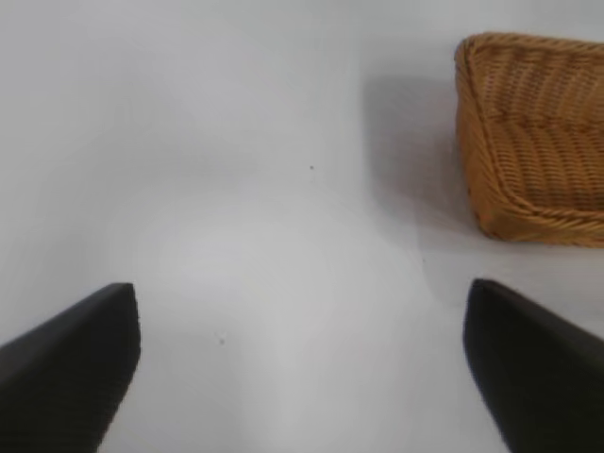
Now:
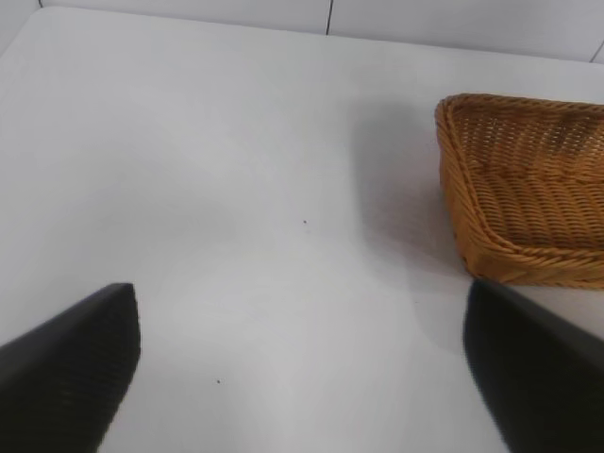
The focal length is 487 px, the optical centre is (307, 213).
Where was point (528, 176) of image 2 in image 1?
[550, 125]
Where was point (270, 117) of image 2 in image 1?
[274, 56]
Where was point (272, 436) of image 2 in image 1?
[274, 395]
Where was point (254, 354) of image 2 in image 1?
[256, 312]
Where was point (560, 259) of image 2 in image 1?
[580, 221]
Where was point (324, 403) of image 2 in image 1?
[327, 363]
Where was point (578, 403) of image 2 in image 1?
on the gripper
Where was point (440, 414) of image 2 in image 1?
[444, 375]
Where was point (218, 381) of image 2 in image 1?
[219, 340]
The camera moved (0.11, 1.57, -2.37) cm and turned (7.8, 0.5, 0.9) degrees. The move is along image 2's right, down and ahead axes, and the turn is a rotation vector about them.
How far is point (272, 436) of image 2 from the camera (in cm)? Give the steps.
In image 1: (274, 395)
Lens distortion: small
Corrected for the turn = (274, 395) rotated by (-7.8, -0.5, -0.9) degrees = (271, 476)
Parallax in y = 476 - 436 = 40 px
Pixels from centre = 476 - 213 = 263 px
Depth = (focal length * move down - pixels from centre * move ahead) / parallax = (487 * 1.57 - 263 * (-2.37)) / 40 = (764.59 - (-623.31)) / 40 = 1387.9 / 40 = 34.7 cm
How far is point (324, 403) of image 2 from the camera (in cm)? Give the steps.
In image 1: (327, 363)
Lens distortion: small
Corrected for the turn = (327, 363) rotated by (-7.8, -0.5, -0.9) degrees = (327, 439)
Parallax in y = 439 - 403 = 36 px
Pixels from centre = 439 - 213 = 226 px
Depth = (focal length * move down - pixels from centre * move ahead) / parallax = (487 * 1.57 - 226 * (-2.37)) / 36 = (764.59 - (-535.62)) / 36 = 1300.21 / 36 = 36.1 cm
